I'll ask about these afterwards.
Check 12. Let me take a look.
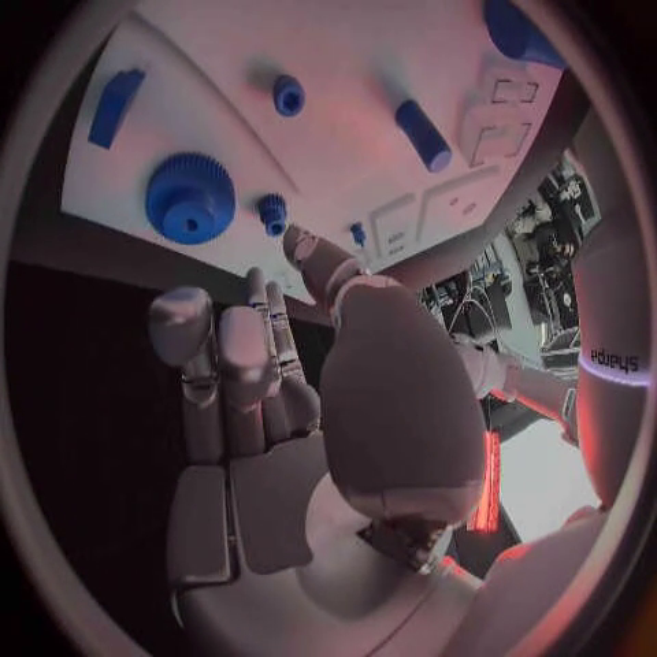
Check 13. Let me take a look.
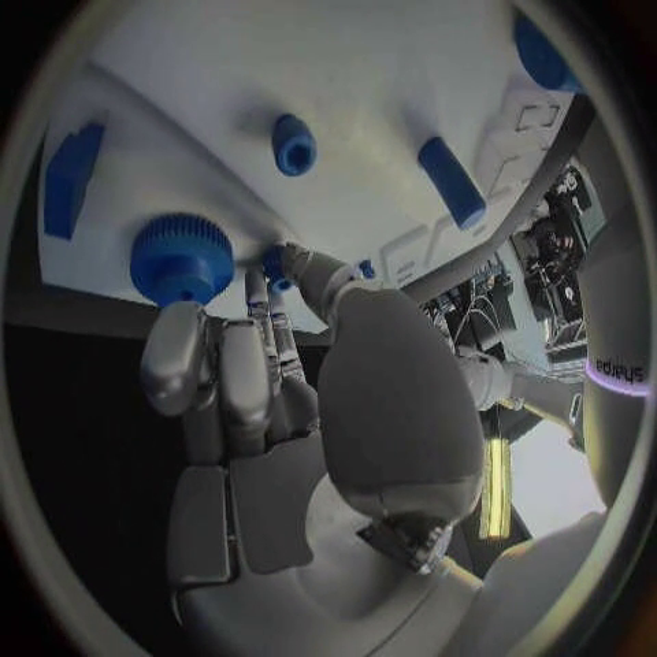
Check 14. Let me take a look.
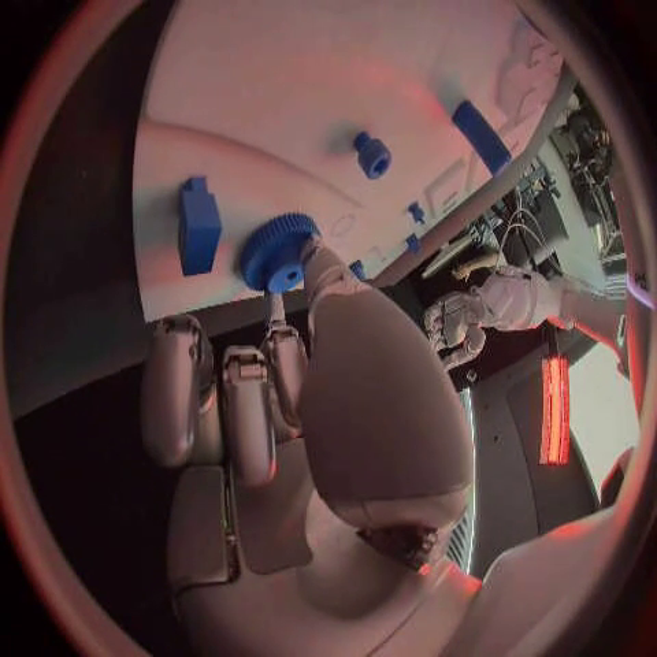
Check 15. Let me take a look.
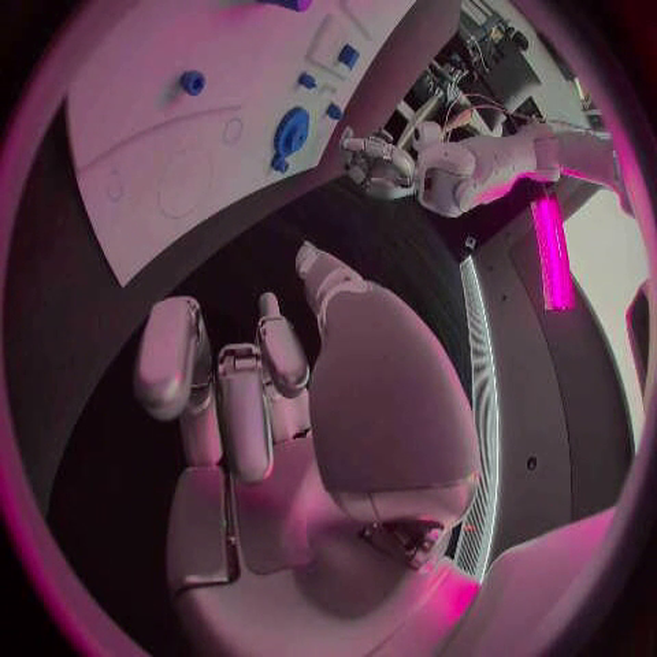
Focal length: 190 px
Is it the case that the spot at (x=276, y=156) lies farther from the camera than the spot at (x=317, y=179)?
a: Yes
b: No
b
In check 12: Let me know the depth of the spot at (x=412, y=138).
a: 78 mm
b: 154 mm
a
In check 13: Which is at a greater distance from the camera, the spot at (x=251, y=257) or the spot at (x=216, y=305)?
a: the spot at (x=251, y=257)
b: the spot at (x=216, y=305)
b
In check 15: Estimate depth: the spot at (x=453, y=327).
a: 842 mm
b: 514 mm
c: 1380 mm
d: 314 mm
c
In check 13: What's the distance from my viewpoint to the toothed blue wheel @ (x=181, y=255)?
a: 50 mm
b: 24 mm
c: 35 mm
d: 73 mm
d
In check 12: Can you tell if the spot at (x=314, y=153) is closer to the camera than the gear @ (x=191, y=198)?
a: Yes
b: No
b
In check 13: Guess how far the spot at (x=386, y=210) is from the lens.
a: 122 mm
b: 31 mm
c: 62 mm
a
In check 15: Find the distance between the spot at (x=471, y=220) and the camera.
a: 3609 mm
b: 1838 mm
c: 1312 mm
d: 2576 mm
b
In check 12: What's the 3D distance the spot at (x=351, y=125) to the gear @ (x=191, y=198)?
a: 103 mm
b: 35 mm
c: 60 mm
a
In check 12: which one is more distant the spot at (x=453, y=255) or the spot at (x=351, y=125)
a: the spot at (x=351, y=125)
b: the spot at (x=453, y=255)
b
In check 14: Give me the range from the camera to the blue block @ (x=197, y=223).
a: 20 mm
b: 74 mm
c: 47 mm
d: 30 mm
c
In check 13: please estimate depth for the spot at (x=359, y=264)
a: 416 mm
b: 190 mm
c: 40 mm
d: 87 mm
b
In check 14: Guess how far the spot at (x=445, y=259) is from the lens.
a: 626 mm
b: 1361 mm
b
